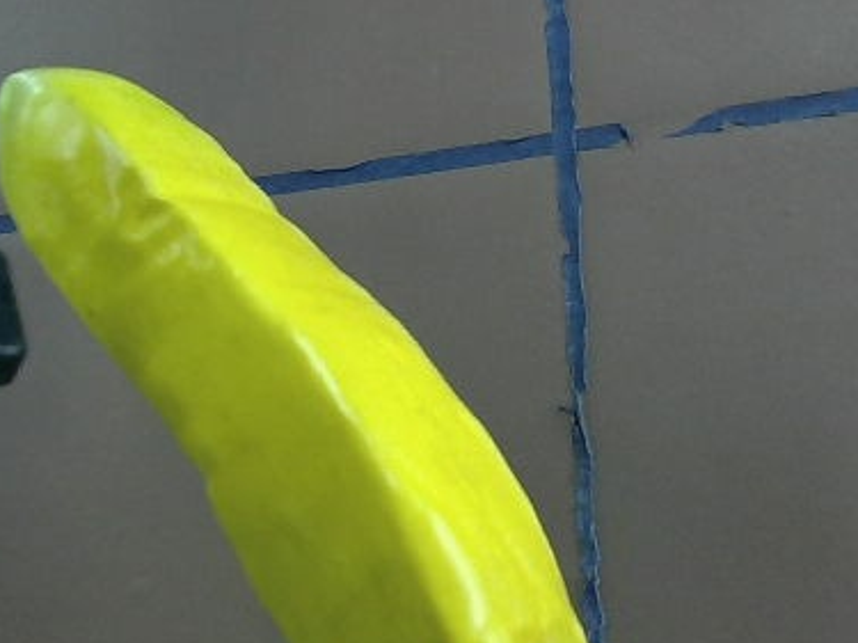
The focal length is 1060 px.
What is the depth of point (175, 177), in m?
0.140
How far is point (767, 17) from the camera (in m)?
0.415
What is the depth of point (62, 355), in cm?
47.7
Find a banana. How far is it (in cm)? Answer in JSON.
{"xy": [378, 522], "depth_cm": 12.1}
